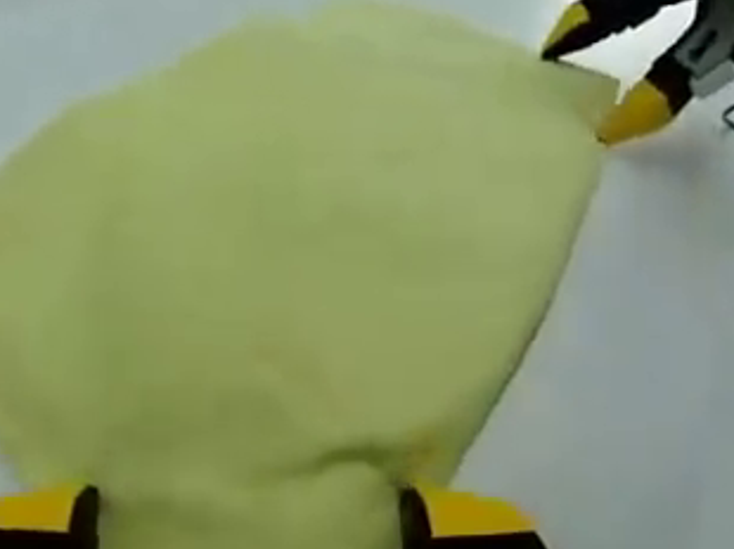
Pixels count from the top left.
Prompt: Check if the spot at (271, 138) is closer to camera than the spot at (339, 351). Write 1 for yes and 0 for no.
Response: 0

Prompt: Of the spot at (159, 46) and the spot at (290, 351), which one is farther from the camera?
Response: The spot at (159, 46).

Prompt: Can you tell me whether the spot at (451, 339) or the spot at (533, 223) is closer to the camera?
Response: The spot at (451, 339).

Prompt: Could you tell me how far apart the spot at (451, 339) and the spot at (290, 351) really are? In meters, please.
Response: Approx. 0.053 m.

Prompt: How far back from the lens is the spot at (410, 244)? In meters, please.
Response: Approx. 0.187 m.

Prompt: Roughly how far is the spot at (410, 244) from the spot at (159, 46) in the actual scene? In meters, please.
Response: Approx. 0.206 m.

Prompt: If I drew a straight line from the spot at (271, 138) to the spot at (339, 351), how long would it be? In meters, please.
Response: Approx. 0.107 m.

